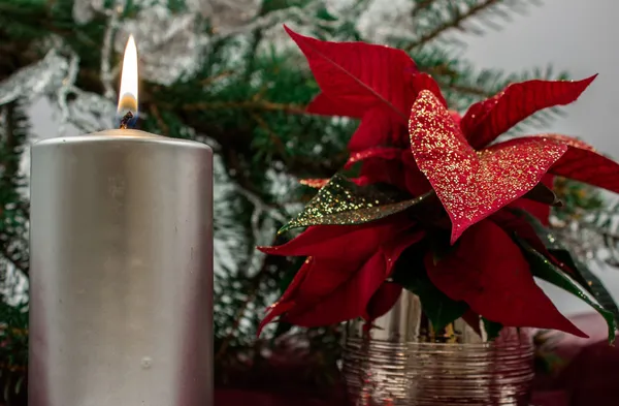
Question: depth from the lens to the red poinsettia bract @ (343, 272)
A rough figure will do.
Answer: 43 centimeters

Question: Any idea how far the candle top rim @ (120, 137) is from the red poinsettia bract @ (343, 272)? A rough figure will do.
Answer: 12 centimeters

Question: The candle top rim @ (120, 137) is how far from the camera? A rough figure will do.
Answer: 36 centimeters

